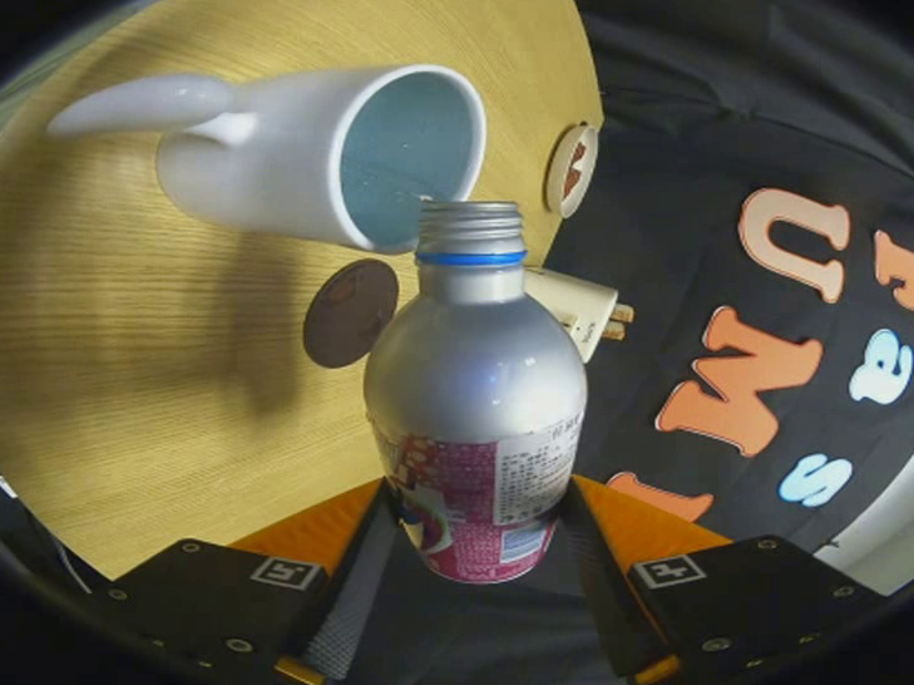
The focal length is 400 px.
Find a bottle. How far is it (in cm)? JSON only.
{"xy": [475, 398], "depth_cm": 10.0}
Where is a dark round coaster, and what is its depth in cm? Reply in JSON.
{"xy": [349, 313], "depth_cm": 27.5}
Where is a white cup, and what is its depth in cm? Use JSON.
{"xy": [307, 158], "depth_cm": 8.8}
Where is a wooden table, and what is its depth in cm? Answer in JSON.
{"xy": [132, 373], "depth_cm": 13.2}
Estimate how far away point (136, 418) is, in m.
0.137
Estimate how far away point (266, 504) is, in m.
0.249
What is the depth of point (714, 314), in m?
0.686
